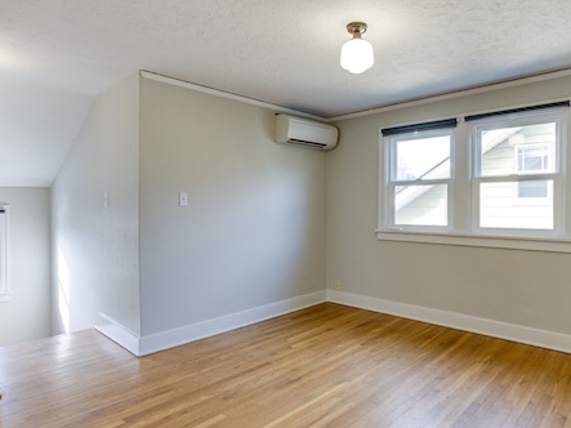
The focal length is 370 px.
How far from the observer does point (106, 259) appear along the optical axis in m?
3.70

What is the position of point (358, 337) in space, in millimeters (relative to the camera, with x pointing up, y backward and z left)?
(-1137, -3384, -692)

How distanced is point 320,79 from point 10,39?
218 cm

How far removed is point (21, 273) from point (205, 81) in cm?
398

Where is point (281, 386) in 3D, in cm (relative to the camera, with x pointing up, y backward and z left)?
(-116, -252, 1)

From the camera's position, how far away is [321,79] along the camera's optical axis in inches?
128

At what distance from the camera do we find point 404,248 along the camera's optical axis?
3956 millimetres

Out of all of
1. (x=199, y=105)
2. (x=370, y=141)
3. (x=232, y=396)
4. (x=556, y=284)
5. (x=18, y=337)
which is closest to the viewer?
(x=232, y=396)

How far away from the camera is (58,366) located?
298 cm

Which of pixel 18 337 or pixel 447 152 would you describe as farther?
pixel 18 337

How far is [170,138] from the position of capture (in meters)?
3.34

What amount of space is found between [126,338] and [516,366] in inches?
124

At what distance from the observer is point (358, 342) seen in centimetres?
326

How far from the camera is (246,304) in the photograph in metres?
3.89

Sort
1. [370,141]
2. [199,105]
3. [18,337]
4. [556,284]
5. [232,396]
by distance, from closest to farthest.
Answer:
[232,396], [556,284], [199,105], [370,141], [18,337]

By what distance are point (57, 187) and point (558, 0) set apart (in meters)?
5.61

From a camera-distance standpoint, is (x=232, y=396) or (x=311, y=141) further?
(x=311, y=141)

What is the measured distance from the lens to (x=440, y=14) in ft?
6.82

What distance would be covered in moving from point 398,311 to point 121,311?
2.74 meters

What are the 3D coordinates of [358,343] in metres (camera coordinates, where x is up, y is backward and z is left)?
(-1.14, -3.23, -0.66)

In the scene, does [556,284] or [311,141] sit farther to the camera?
[311,141]

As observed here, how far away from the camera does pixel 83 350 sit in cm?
332

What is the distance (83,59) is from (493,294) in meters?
3.92
